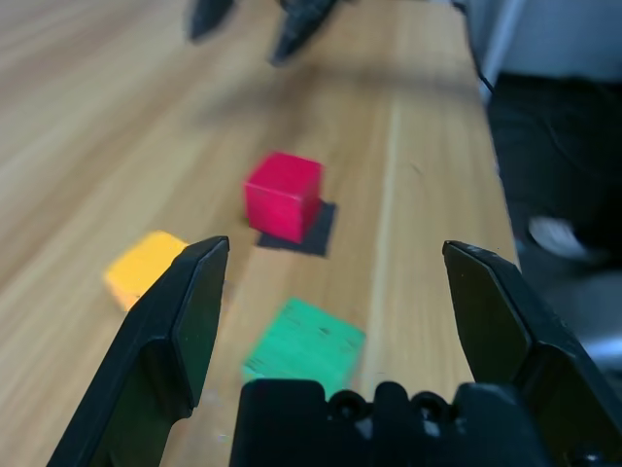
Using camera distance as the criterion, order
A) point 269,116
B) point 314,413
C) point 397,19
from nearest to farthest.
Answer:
point 314,413 < point 269,116 < point 397,19

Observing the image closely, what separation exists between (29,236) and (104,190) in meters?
0.063

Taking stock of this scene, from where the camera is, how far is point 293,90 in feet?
1.454

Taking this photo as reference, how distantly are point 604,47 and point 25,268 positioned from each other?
2291 millimetres

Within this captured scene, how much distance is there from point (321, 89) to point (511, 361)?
41.3 centimetres

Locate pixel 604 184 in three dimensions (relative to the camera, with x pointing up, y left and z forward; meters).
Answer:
(0.192, -1.124, 1.457)

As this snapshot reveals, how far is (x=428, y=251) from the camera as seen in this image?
26.5 cm

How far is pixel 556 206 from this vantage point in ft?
4.551

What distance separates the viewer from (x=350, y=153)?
35.1 cm

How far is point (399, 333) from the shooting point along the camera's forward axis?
0.220 metres

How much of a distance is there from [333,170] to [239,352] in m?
0.179

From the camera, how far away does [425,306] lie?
23.3 centimetres

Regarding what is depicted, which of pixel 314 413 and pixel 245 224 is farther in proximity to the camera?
pixel 245 224

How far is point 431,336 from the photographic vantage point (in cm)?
21.9

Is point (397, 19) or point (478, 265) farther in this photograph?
point (397, 19)

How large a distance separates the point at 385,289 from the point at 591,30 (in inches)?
82.91

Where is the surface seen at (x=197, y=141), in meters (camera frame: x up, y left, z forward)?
(0.088, 0.105, 0.364)

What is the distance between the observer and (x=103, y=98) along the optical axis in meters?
0.421

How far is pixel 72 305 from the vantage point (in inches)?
9.10

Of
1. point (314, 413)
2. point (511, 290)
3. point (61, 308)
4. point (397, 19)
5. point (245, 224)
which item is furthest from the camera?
point (397, 19)

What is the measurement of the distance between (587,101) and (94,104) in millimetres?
2249

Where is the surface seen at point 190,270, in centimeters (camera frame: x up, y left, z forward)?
(-0.9, 3.0, 9.6)

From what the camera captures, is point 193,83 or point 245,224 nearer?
point 245,224
